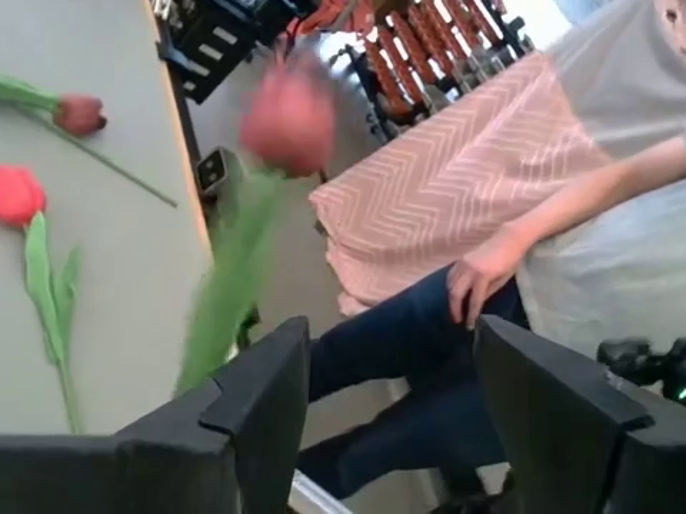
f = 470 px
hand lateral shift for the red tulip seen at [17, 202] ... Left by 25.0cm.
the red tulip seen at [17, 202] distance from lens ... 33.3cm.
